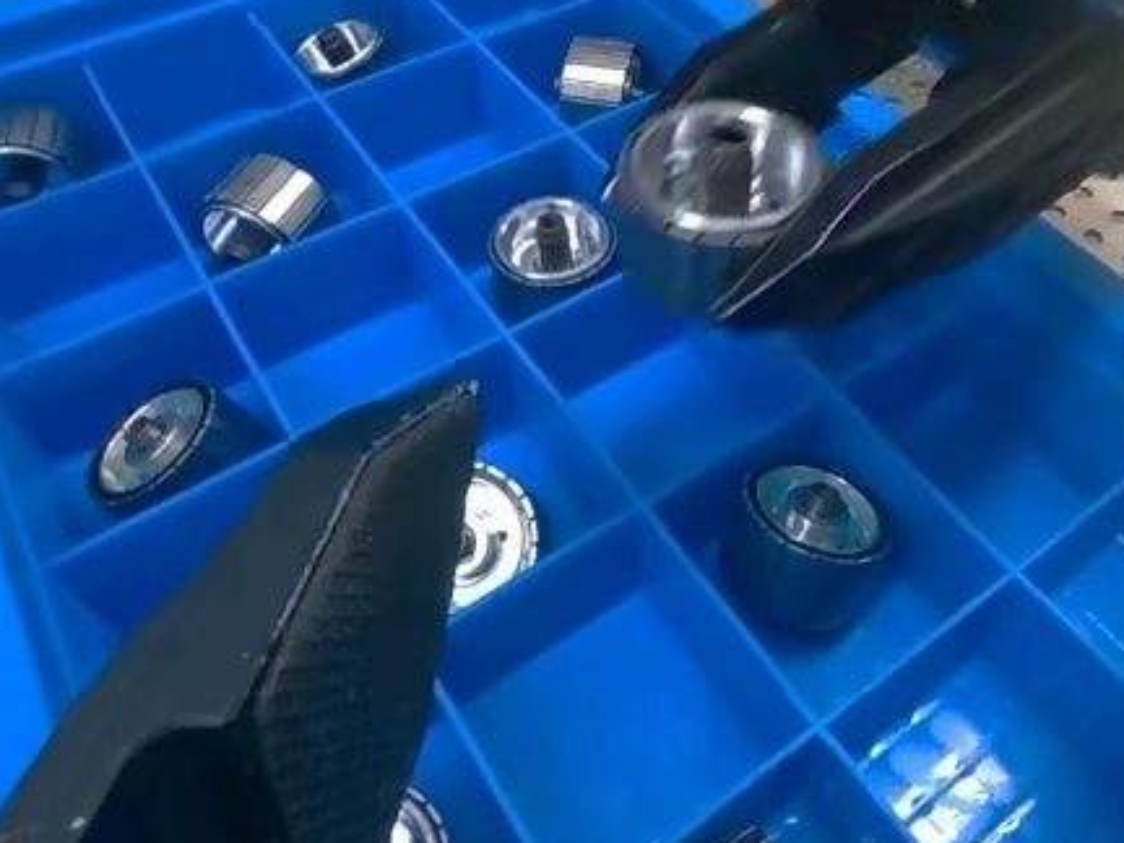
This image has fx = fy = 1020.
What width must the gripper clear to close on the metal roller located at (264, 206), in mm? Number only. 33
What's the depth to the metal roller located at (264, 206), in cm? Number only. 27.0
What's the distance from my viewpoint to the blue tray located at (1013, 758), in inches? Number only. 8.3
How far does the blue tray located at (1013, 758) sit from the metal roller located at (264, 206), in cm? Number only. 22.6
